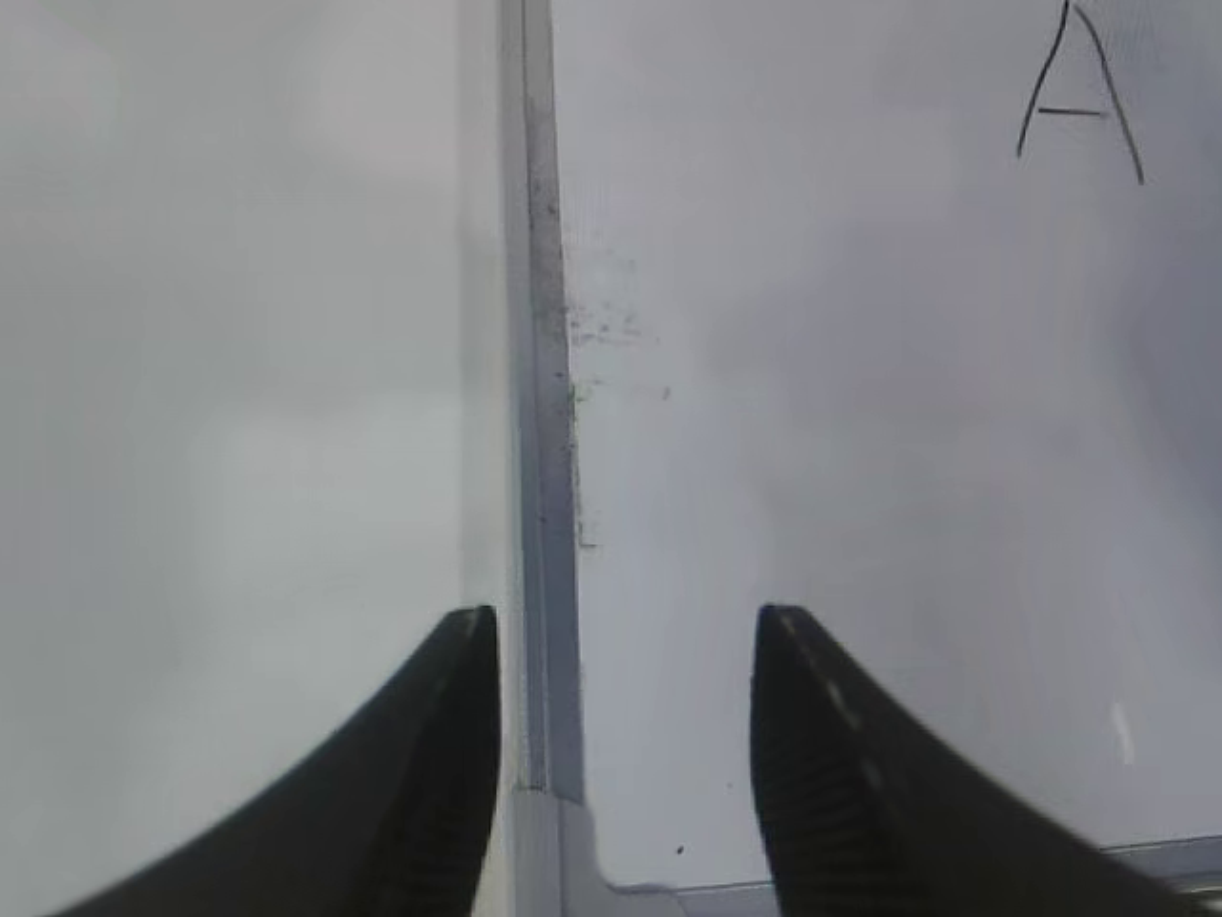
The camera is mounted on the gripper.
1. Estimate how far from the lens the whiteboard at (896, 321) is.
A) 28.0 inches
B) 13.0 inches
B
